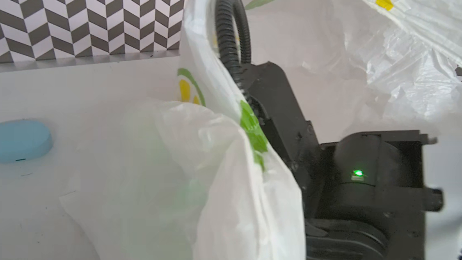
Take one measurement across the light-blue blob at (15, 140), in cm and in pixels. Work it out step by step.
Actual span ≈ 4.8 cm
Opposite edges: (12, 120), (19, 161)
Span in the image = √((19 − 12)² + (161 − 120)²) = 42 px
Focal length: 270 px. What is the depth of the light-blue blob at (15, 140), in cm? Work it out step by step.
Depth = focal length × actual span ÷ span in the image = 270 × 4.8 ÷ 42 = 30.9 cm
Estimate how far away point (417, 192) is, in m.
0.124
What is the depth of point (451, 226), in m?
0.118
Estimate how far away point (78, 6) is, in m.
0.391
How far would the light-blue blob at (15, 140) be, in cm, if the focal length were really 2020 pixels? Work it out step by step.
Depth = focal length × actual span ÷ span in the image = 2020 × 4.8 ÷ 42 = 230.9 cm
